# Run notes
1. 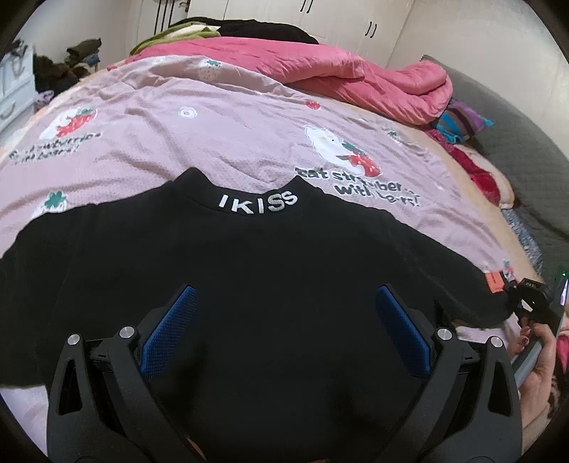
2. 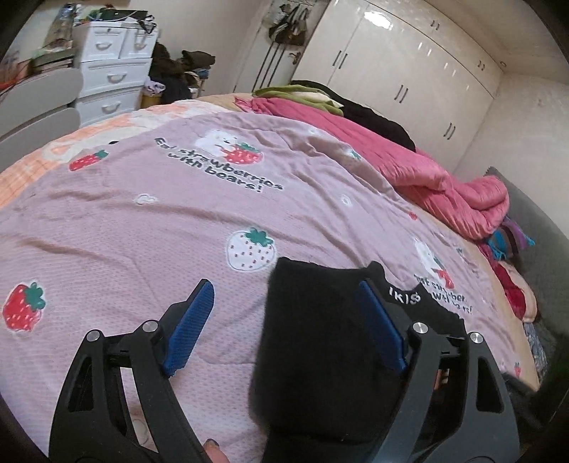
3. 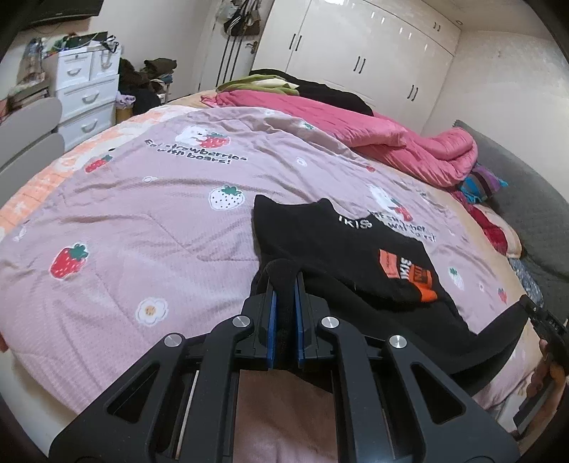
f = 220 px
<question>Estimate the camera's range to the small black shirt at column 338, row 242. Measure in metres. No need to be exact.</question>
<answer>About 0.37 m</answer>
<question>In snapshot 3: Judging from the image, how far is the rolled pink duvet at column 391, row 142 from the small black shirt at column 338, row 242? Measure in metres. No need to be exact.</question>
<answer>About 0.89 m</answer>
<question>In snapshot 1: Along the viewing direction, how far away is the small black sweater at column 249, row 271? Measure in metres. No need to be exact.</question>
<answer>About 0.18 m</answer>
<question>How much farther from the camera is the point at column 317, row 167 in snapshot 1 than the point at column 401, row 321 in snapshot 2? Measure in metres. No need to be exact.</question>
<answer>0.25 m</answer>
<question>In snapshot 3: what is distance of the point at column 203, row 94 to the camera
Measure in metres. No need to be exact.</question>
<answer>About 1.02 m</answer>
